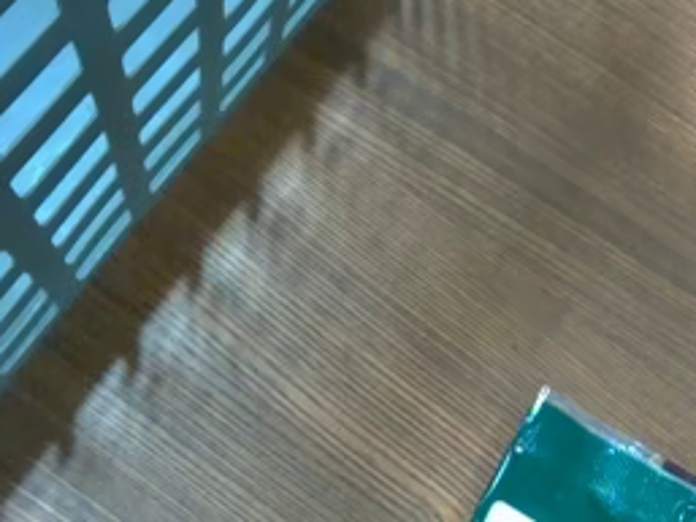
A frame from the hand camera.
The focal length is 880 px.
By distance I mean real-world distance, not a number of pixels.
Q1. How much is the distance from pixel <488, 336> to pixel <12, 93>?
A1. around 21.2 centimetres

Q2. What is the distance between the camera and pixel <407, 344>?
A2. around 33.6 centimetres

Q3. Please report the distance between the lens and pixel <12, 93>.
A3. around 17.3 centimetres

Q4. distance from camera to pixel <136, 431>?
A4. around 32.3 centimetres

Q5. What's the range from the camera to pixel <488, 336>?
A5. around 33.8 centimetres

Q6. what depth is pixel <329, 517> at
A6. around 31.5 centimetres

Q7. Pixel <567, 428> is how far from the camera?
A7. around 32.5 centimetres

